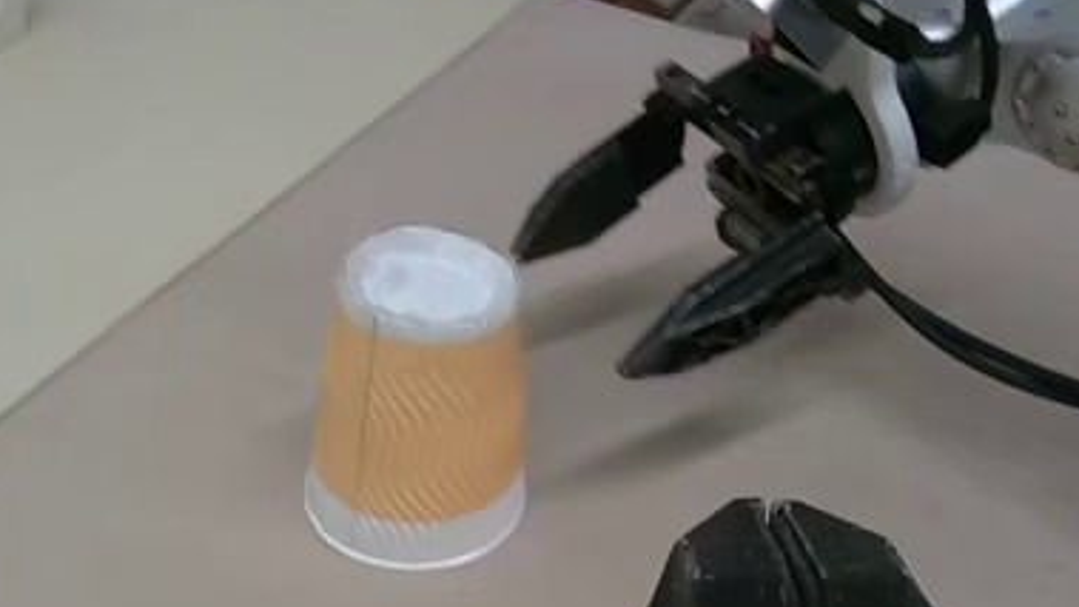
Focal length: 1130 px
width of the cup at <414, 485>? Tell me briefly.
Maybe 5.8 centimeters.

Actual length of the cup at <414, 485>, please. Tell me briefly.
Probably 10.3 centimeters.

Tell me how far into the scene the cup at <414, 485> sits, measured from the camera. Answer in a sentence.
The depth is 33.1 centimeters.

